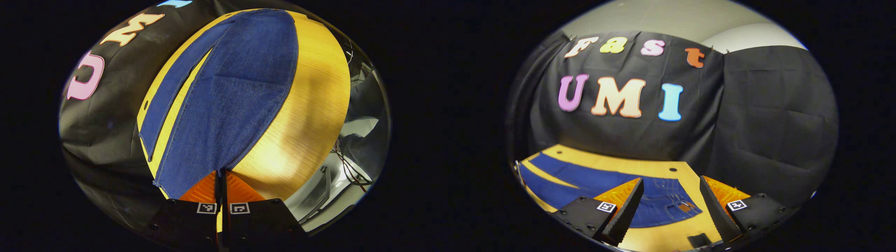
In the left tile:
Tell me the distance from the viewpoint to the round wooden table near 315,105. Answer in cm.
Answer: About 8.4 centimetres.
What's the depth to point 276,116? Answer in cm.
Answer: About 10.8 centimetres.
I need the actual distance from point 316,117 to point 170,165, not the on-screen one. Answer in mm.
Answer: About 247 millimetres.
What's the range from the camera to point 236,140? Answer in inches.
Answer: About 5.1 inches.
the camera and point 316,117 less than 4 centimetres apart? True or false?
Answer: False.
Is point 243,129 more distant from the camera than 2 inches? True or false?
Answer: True.
